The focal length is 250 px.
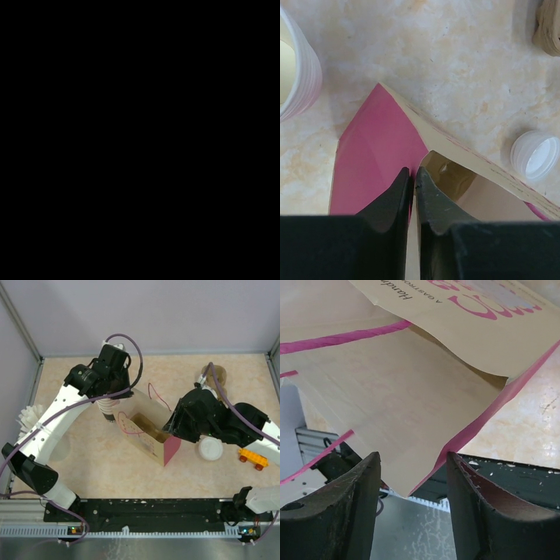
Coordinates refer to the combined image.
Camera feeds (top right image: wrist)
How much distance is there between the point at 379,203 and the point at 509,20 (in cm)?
44.0

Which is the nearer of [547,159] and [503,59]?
[503,59]

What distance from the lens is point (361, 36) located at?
36.5 centimetres

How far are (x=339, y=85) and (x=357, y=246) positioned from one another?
36.8cm

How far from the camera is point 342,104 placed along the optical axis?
37.6cm

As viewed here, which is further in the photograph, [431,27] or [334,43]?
[431,27]

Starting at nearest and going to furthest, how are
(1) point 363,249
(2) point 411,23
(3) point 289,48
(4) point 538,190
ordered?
(1) point 363,249
(3) point 289,48
(2) point 411,23
(4) point 538,190

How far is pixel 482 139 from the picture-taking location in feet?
1.510

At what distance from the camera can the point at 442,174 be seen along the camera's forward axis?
40.3 cm

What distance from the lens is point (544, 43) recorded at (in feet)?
1.305

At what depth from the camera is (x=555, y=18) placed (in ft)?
1.225

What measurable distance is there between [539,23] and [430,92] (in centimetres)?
22.5

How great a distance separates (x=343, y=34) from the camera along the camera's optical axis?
0.358m

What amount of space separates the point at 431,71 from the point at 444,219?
35.7cm

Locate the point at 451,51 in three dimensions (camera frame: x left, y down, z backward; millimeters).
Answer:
(-50, -144, -410)

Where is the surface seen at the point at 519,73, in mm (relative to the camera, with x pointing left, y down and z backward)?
(-179, -119, -456)

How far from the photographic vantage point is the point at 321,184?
1.283 feet
